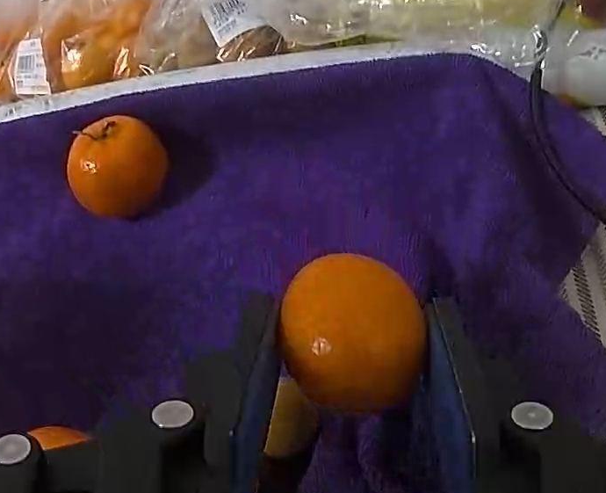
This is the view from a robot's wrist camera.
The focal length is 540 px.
Question: Can you tell how far the spot at pixel x=508, y=2 is from the camera? [centimeters]
Answer: It's roughly 18.1 centimetres from the lens.

Question: Which of these two is further from the camera: the spot at pixel x=173, y=60, the spot at pixel x=472, y=97?
Answer: The spot at pixel x=173, y=60 is the farther one.

Question: Give the 3D distance separating the spot at pixel x=241, y=221 and the spot at pixel x=173, y=60. [centimeters]
Answer: They're about 10.7 centimetres apart.

Question: What's the camera depth reading for the spot at pixel x=566, y=283? [centimeters]
Answer: Somewhere near 16.1 centimetres.

Question: I need the depth offset of the spot at pixel x=288, y=51 relative to the spot at pixel x=431, y=346, please. [centimeters]
Answer: 12.5 centimetres, approximately.

